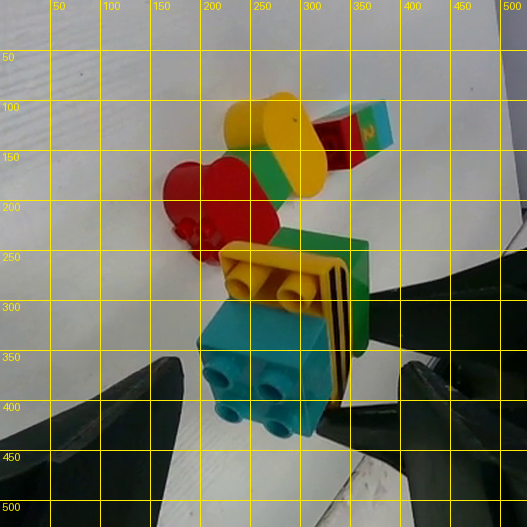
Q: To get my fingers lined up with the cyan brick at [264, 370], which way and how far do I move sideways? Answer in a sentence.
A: The side-to-side move that centers the gripper on the cyan brick at [264, 370] is 0.5cm to the left.
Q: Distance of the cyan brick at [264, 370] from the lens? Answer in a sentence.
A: The cyan brick at [264, 370] sits 14.0cm from the camera.
